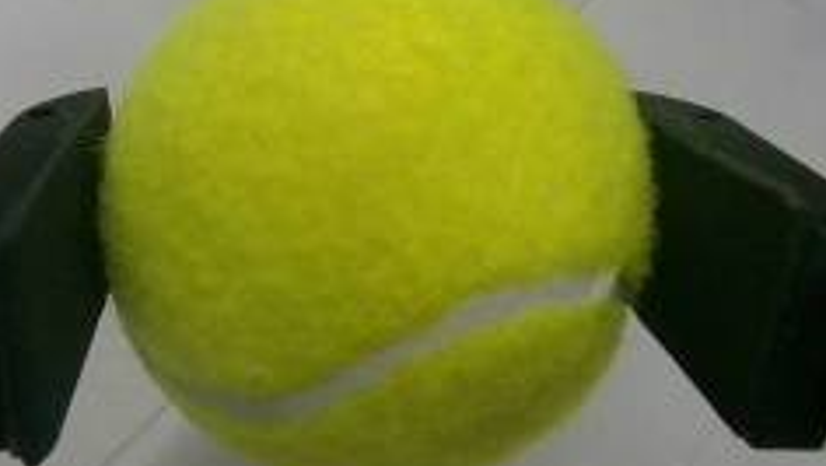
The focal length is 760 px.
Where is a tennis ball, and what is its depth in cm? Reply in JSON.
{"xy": [372, 197], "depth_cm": 7.6}
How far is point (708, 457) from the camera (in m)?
0.169
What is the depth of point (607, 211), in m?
0.083
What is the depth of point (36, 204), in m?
0.081
